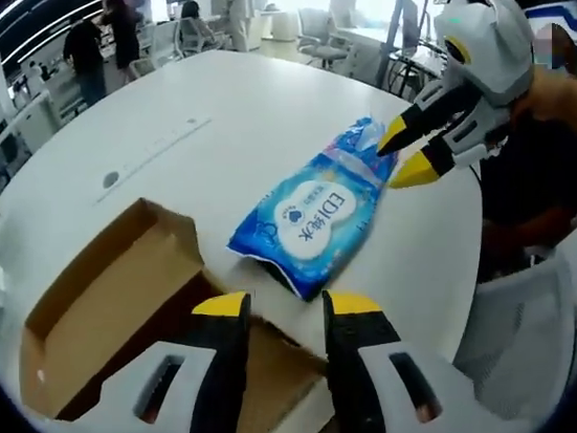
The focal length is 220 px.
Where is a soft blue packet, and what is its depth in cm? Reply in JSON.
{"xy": [308, 225], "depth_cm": 23.9}
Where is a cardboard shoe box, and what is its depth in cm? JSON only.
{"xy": [131, 304], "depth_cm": 13.4}
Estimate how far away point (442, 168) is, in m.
0.15
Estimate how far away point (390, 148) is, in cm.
20.8
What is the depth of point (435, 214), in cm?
29.5
